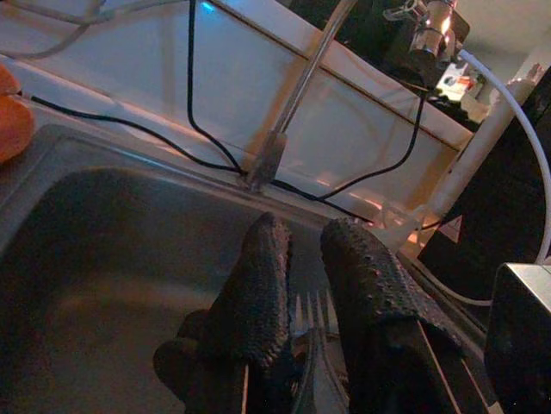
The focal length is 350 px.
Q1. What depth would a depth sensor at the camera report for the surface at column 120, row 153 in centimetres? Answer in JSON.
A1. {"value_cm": 39.2}

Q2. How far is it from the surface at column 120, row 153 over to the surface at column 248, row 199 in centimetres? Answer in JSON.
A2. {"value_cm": 16.3}

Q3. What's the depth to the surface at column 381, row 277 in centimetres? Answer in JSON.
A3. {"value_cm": 7.0}

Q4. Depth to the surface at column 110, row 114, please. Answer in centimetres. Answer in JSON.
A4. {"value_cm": 43.6}

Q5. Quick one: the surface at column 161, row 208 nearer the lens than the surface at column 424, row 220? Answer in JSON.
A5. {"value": true}

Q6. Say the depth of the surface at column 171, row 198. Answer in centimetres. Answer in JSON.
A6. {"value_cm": 41.2}

